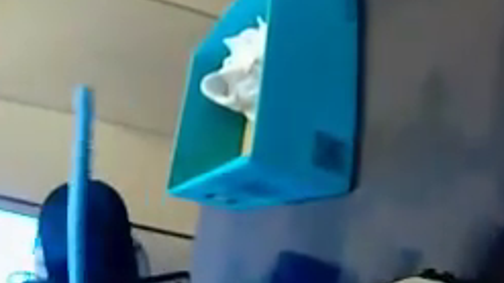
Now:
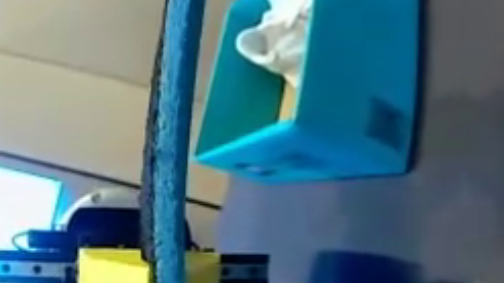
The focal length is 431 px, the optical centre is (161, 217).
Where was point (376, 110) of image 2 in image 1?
[320, 142]
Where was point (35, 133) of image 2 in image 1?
[11, 172]
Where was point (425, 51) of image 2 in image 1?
[363, 88]
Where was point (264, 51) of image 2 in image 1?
[226, 93]
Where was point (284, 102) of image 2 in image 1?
[245, 138]
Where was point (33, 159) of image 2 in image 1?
[12, 198]
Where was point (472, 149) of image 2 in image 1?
[401, 169]
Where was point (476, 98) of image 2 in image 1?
[404, 126]
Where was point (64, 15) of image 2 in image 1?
[35, 56]
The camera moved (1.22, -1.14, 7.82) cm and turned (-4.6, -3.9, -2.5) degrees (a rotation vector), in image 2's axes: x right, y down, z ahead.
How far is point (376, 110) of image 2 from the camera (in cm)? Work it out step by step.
In image 1: (320, 142)
Lens distortion: too large to triangulate
Depth ≈ 36.9 cm
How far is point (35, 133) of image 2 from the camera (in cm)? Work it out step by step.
In image 1: (11, 172)
Lens distortion: too large to triangulate
Depth ≈ 195.4 cm
